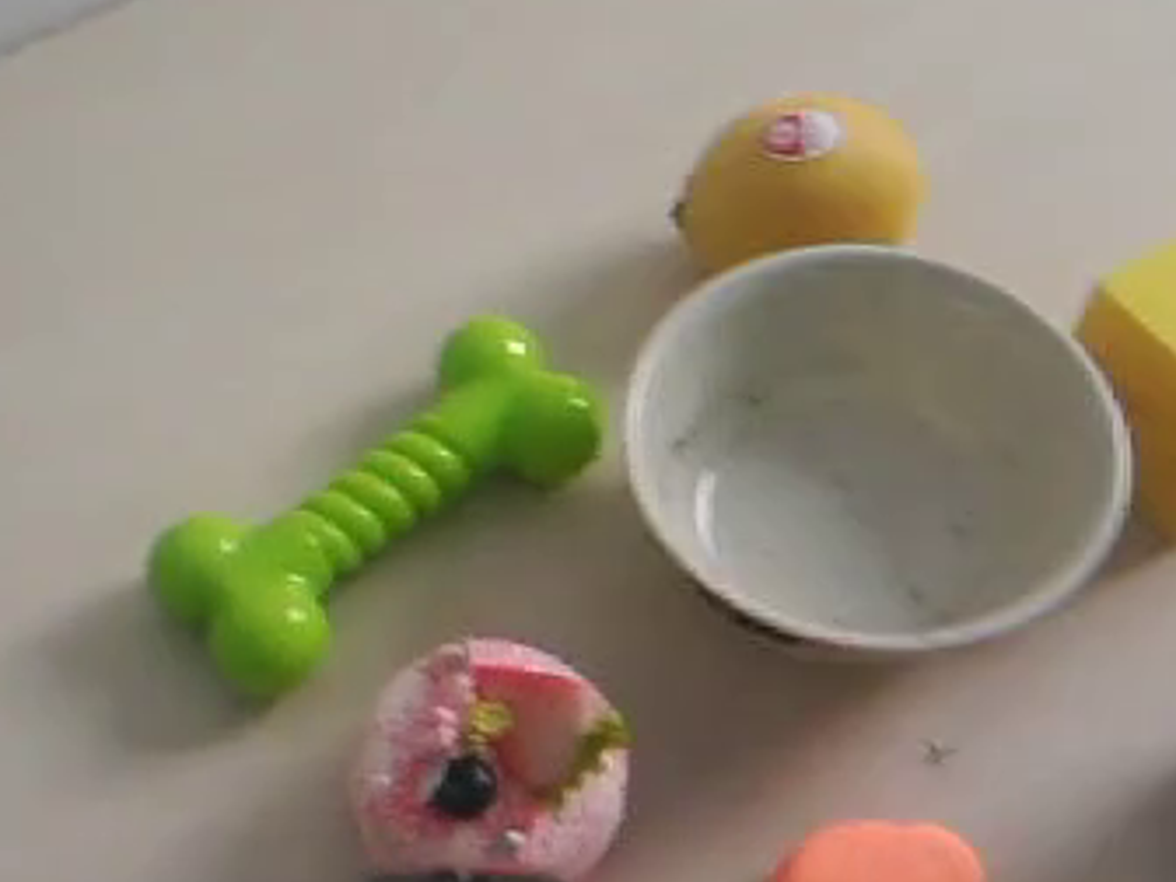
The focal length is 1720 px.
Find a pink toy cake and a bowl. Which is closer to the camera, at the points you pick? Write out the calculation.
Pink toy cake: at (488, 771), depth ≈ 40.5 cm
Bowl: at (876, 456), depth ≈ 49.7 cm
Compare the depths: 40.5 < 49.7
Closer to the camera: pink toy cake
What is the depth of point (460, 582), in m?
0.49
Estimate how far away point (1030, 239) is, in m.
0.55
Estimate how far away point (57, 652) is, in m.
0.48
